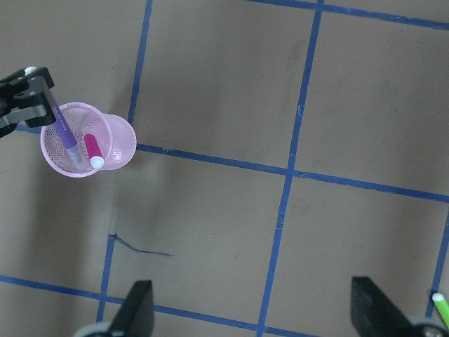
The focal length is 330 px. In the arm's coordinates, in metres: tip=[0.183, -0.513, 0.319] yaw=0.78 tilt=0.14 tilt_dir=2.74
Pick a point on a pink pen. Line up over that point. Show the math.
Pink pen: at (95, 157)
Spot straight below the gripper: (246, 210)
Gap right in the picture ≈ -0.172 m
Gap up in the picture ≈ 0.078 m
Picture right, in the arm's axes = (cos(yaw), sin(yaw)) = (cos(0.78), sin(0.78)) = (0.711, 0.703)
Picture up, in the arm's axes = (-sin(yaw), cos(yaw)) = (-0.703, 0.711)
Move = gap right × picture right + gap up × picture up = -0.172 × (0.711, 0.703) + 0.078 × (-0.703, 0.711) = (-0.177, -0.065) m
New position = tip + move = (0.183, -0.513) + (-0.177, -0.065) = (0.006, -0.578) m
Length of the move = √((-0.177)² + (-0.065)²) = 0.189 m
Lined up to begin with (within 0.02 m)? 0.189 ≥ 0.02, so no
